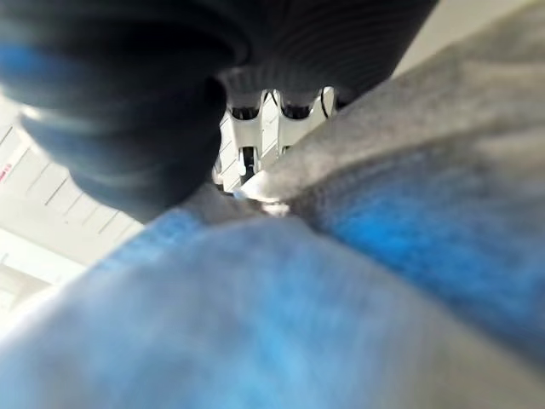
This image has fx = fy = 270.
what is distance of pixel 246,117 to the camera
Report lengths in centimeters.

approximately 13.3 cm

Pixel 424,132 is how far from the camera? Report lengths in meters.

approximately 0.090 m

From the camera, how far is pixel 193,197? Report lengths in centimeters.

approximately 8.9 cm

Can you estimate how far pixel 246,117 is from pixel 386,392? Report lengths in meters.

approximately 0.120 m

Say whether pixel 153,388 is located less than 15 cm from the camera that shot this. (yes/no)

yes

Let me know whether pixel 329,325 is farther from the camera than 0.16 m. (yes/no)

no

